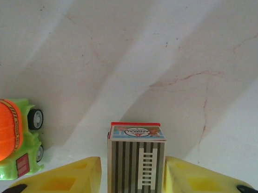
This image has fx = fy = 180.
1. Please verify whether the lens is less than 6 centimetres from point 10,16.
Nope
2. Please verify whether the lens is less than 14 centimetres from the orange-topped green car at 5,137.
Yep
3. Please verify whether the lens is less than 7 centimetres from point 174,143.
Nope
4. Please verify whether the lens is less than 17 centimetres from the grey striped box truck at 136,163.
Yep
